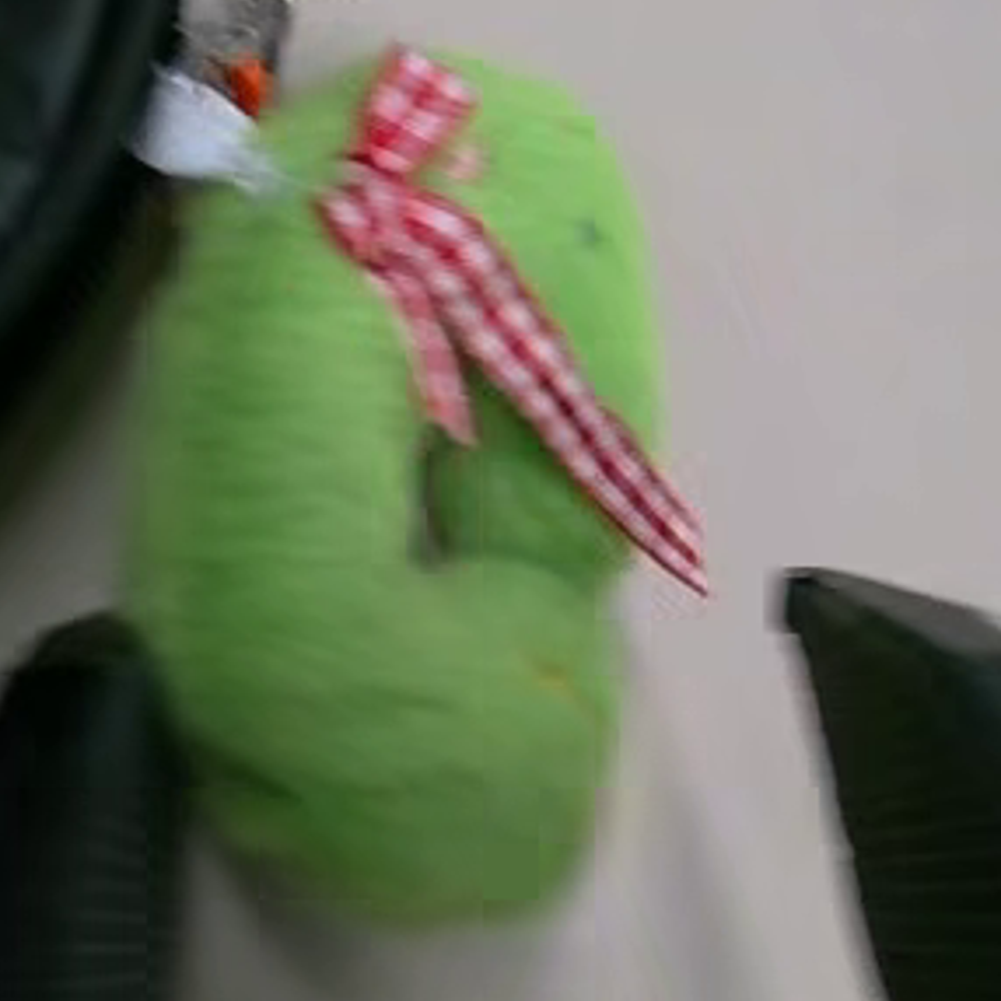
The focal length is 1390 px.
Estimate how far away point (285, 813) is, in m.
0.091
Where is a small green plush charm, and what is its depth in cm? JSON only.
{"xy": [393, 488], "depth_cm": 9.3}
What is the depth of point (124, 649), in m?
0.087
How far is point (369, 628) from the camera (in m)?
0.088
